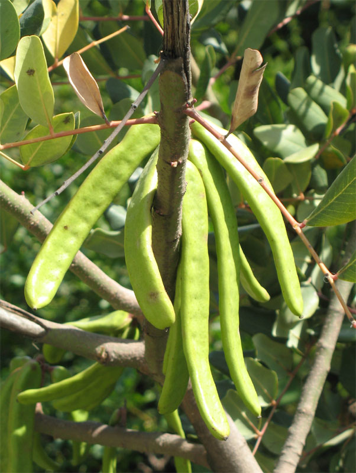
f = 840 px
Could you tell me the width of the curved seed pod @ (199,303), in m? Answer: Around 0.017 meters, I'd say.
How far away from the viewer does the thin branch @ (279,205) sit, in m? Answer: Approximately 0.487 meters.
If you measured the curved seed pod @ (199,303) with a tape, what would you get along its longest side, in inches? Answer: About 6.3 inches.
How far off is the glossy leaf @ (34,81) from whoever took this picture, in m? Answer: It's 0.477 meters away.
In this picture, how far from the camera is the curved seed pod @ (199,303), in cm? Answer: That's 48.7 centimeters.
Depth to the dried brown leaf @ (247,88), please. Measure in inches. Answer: That's 17.4 inches.
